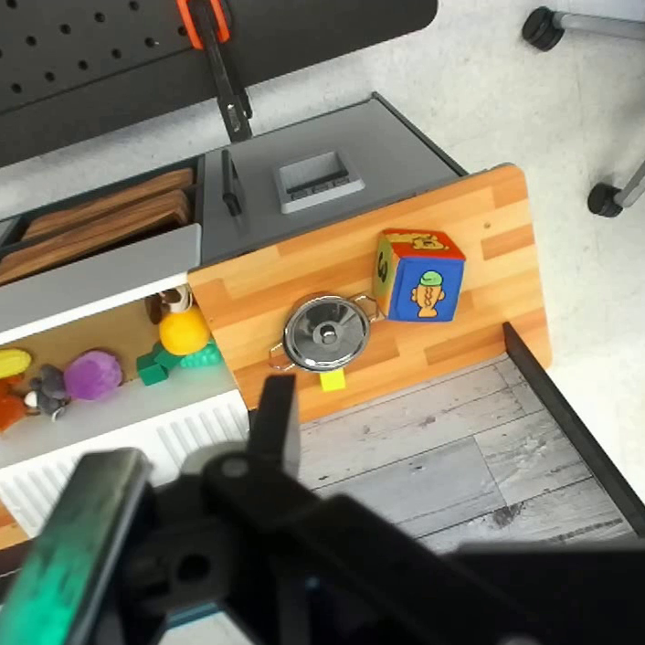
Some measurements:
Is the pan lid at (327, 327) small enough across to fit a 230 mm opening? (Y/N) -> Y
